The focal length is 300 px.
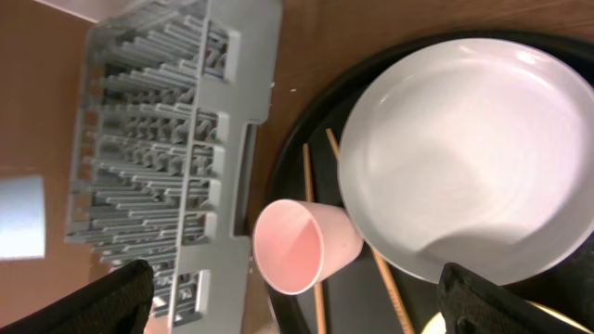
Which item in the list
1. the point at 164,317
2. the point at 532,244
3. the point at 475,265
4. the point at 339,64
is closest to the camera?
the point at 532,244

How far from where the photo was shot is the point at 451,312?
3.43 inches

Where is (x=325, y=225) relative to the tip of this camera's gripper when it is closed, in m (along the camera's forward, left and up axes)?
(0.142, -0.024, -0.012)

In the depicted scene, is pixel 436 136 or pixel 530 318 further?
pixel 436 136

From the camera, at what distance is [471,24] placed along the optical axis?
24.4 cm

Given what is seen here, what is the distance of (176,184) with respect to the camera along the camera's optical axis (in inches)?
19.39

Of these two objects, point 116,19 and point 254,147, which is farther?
point 116,19

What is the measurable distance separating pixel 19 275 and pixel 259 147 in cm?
77.0

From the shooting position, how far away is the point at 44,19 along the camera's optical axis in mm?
750

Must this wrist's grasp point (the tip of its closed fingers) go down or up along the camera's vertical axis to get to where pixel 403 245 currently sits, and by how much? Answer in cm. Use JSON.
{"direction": "down", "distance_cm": 3.5}

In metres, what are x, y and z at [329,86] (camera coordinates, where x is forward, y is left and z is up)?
(0.310, -0.036, 0.082)

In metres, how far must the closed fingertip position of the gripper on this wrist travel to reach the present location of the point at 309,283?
0.152

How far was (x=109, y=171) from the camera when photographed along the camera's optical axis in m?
0.690

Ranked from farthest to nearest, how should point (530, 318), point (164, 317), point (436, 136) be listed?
1. point (164, 317)
2. point (436, 136)
3. point (530, 318)

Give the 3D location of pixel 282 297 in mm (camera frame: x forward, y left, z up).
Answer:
(350, 14, -153)

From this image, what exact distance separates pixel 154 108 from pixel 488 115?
0.534 m

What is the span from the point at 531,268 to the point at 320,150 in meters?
0.204

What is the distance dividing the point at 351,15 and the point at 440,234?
238 mm

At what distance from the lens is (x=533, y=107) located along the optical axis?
0.210 meters

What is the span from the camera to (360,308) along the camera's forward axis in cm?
29.1

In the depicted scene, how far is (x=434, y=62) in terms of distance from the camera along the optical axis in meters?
0.242

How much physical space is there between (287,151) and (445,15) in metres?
0.200

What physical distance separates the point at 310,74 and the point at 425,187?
185 mm

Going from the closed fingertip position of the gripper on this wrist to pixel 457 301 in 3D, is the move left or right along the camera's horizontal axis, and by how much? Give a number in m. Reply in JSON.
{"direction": "right", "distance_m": 0.046}

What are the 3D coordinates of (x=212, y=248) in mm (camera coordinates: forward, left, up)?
(361, 99, -98)

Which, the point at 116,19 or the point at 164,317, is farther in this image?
the point at 116,19

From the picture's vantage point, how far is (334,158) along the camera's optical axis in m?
0.320
